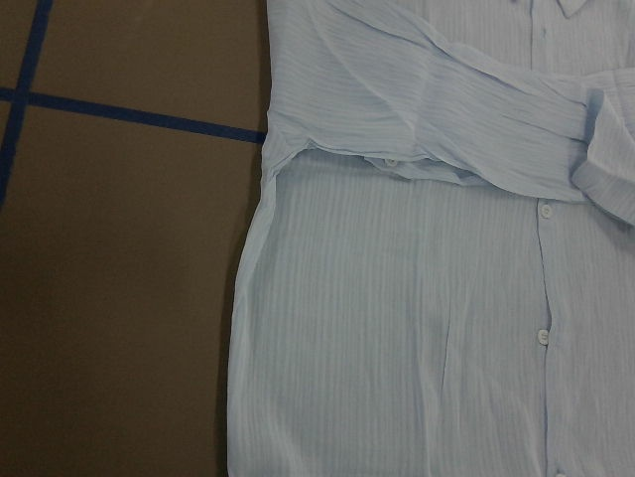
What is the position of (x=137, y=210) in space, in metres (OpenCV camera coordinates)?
(-0.126, -0.022, 0.322)

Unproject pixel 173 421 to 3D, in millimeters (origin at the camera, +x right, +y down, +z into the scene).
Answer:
(-94, 117, 299)

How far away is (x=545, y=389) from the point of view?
0.372m

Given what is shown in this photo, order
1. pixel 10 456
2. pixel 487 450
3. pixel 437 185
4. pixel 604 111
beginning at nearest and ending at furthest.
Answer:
1. pixel 10 456
2. pixel 487 450
3. pixel 437 185
4. pixel 604 111

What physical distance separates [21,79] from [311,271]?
0.245 m

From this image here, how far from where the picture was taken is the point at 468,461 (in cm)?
34.2

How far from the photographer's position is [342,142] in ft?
1.198

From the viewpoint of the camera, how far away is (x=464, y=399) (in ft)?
1.154

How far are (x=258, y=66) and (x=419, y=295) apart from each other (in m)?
0.223

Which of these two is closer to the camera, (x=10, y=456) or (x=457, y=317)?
(x=10, y=456)

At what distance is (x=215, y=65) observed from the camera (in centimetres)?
36.2

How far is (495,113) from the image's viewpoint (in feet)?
1.381

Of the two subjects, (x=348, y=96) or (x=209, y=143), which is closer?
(x=209, y=143)

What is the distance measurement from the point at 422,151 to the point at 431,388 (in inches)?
7.40

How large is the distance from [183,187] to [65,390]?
0.152 metres

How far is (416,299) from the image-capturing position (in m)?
0.358

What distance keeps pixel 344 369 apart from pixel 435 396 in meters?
0.073

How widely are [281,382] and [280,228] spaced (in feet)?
0.361

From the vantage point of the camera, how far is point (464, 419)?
13.71 inches

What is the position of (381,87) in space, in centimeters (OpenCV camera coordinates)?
(5.4, -13.1, 39.4)

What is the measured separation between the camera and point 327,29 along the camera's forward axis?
39.5 centimetres

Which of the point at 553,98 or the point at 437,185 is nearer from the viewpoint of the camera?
the point at 437,185

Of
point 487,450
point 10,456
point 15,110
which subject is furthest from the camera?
point 487,450
